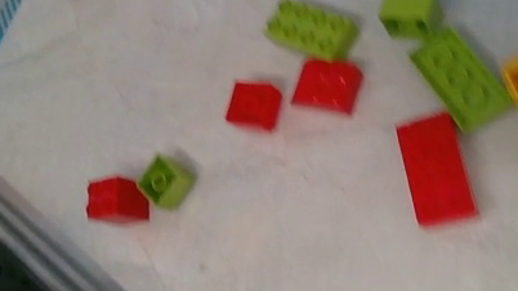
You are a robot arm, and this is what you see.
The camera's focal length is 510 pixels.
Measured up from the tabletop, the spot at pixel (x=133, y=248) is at 0.0 inches.
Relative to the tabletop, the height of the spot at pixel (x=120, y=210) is 1.3 inches.
